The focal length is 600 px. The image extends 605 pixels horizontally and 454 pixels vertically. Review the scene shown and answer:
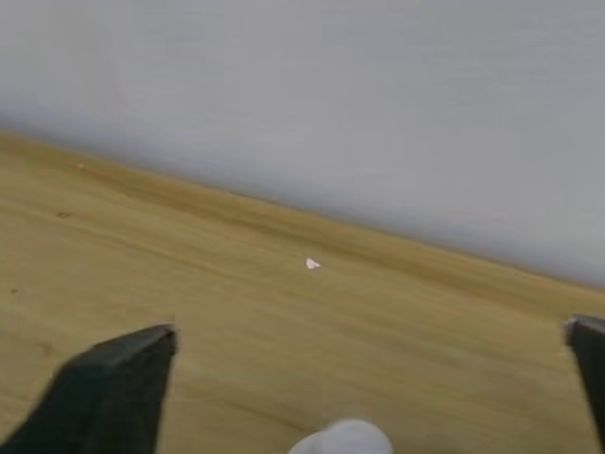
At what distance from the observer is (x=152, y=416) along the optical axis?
0.283ft

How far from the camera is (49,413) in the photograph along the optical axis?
68 mm

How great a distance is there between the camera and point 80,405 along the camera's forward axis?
0.225ft

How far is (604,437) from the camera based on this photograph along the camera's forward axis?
8.6cm

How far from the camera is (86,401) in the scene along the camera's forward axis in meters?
0.07

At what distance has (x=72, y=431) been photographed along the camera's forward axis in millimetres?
64
